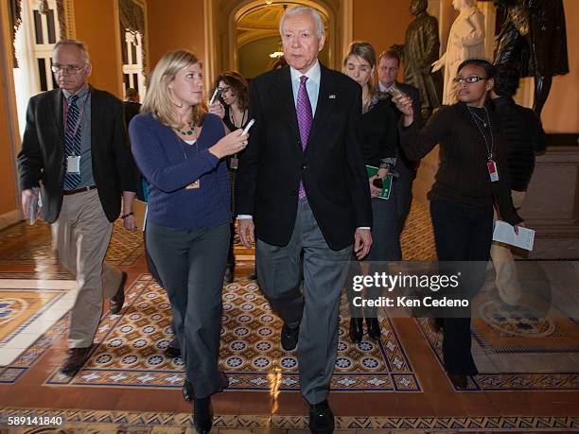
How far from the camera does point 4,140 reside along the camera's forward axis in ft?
22.5

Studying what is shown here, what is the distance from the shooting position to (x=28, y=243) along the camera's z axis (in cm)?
593

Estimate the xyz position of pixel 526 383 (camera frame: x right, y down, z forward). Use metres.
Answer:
(1.32, 0.93, 2.77)

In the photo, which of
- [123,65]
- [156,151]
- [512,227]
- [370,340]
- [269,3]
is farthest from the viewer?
[269,3]

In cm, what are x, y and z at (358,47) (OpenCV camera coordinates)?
(40, -100, 294)

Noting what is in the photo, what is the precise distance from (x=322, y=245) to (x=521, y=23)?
12.6 feet

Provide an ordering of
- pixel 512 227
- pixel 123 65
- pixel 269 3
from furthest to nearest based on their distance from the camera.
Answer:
pixel 269 3, pixel 123 65, pixel 512 227

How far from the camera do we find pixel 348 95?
2.30m

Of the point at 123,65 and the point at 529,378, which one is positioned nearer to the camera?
the point at 529,378

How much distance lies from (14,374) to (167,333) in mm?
941

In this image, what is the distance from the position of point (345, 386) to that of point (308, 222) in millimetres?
1026

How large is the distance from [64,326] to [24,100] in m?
5.52

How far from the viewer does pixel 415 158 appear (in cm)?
270

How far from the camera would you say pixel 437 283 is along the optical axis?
3.84 metres

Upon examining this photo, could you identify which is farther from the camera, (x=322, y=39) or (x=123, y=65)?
(x=123, y=65)

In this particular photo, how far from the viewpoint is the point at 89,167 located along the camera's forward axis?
2914mm

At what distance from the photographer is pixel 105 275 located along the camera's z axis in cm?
357

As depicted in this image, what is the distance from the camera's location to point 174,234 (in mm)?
2215

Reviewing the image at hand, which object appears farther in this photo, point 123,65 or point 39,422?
point 123,65

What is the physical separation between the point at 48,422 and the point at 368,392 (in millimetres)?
1611

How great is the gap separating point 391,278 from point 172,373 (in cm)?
208

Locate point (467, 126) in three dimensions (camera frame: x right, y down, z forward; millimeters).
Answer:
(944, -481, 2633)

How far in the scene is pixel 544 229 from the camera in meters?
4.80
